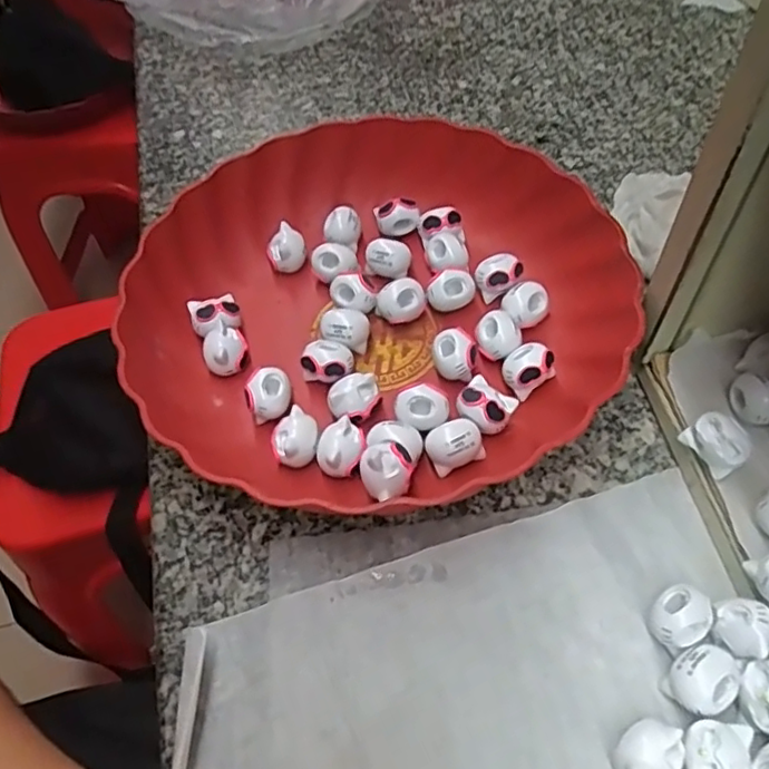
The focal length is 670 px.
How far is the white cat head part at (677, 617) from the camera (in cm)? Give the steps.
Opposite edges: (680, 583), (680, 649)
Physical size ~ 2.6 cm
Size in the image = 649 - 583 = 66 px
Distance from the camera = focal length * physical size / size in the image = 670 * 2.6 / 66 = 26.4 cm
